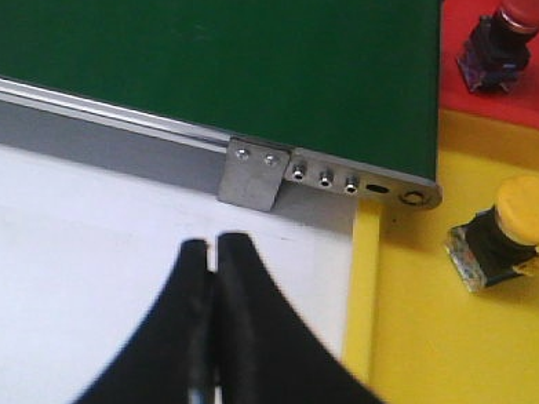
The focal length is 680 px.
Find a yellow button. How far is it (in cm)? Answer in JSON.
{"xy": [535, 215], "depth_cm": 33.5}
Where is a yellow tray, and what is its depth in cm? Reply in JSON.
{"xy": [495, 368], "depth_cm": 36.4}
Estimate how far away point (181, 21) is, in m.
0.396
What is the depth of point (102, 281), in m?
0.374
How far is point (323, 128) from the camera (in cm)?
36.3
